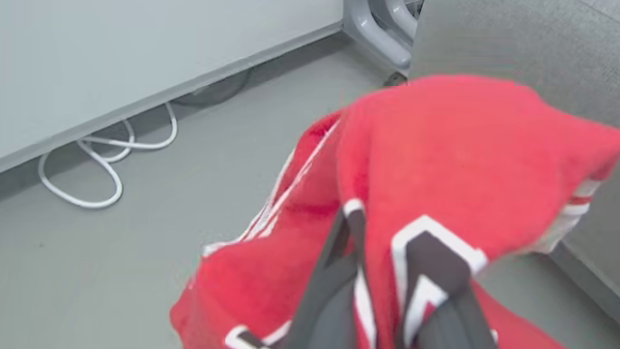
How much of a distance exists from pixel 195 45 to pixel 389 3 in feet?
1.156

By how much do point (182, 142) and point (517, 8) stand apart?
20.87 inches

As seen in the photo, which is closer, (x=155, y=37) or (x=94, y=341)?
(x=94, y=341)

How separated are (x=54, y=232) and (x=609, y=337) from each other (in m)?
0.715

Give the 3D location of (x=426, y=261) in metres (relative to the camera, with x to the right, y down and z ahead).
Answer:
(0.018, 0.014, 0.066)

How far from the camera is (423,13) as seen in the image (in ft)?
1.658

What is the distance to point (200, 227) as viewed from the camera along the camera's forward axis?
629 mm

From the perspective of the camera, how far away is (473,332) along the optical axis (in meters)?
0.060

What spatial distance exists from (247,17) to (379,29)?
230 millimetres

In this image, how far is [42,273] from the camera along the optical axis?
0.606m

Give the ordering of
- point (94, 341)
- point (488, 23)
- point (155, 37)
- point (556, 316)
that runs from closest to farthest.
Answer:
1. point (488, 23)
2. point (556, 316)
3. point (94, 341)
4. point (155, 37)

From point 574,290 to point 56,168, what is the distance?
739 mm

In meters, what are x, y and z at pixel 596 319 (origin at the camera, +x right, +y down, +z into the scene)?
(0.348, 0.180, 0.484)

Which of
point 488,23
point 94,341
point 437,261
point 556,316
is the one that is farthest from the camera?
point 94,341

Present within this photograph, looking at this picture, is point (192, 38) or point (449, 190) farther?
point (192, 38)

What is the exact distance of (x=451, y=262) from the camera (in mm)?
66

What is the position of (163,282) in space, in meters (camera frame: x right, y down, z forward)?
(-0.175, 0.132, 0.584)

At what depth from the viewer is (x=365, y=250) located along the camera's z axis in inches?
2.78

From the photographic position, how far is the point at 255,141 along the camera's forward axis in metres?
0.719

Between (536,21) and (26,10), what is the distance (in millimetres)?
530

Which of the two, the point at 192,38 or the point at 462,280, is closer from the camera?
the point at 462,280

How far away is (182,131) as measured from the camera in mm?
741

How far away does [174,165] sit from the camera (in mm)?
699
